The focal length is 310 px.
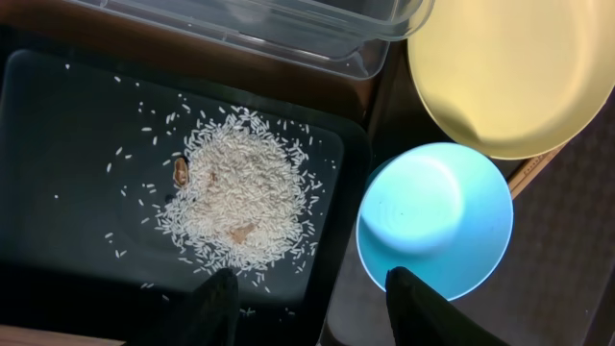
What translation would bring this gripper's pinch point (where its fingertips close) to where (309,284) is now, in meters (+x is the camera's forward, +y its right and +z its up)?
(0.172, 0.001, -0.060)

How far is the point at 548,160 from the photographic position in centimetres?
27.6

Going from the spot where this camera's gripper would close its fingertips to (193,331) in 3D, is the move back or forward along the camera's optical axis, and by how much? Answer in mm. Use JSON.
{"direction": "back", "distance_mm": 34}

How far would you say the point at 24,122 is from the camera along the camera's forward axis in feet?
0.722

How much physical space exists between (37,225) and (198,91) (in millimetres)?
158

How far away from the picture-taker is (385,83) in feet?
0.821

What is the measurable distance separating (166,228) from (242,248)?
2.40 inches

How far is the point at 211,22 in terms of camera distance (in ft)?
0.719

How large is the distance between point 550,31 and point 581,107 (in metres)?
0.069

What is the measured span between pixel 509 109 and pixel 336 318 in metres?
0.235

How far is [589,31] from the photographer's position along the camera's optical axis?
9.98 inches

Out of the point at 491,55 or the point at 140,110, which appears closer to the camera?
the point at 140,110

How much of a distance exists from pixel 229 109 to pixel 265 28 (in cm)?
6.4

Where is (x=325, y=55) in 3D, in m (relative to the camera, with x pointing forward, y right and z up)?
(0.238, 0.012, 0.091)

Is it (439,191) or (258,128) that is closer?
(258,128)

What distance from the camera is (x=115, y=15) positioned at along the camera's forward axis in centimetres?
21.9

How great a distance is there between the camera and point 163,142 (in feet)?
0.769

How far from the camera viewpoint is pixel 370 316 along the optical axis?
27.9cm

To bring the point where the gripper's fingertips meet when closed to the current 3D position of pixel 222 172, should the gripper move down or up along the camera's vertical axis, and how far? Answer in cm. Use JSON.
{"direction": "up", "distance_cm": 3.5}

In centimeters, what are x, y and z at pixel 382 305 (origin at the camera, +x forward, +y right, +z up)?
(27.9, 6.5, -11.8)

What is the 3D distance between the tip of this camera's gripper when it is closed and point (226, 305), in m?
0.025

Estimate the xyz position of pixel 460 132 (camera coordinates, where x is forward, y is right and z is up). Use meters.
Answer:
(0.260, 0.126, 0.035)

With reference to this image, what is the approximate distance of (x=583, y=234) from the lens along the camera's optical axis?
29.5 centimetres

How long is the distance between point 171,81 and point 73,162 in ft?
0.317

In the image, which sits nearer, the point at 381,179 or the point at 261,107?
the point at 261,107
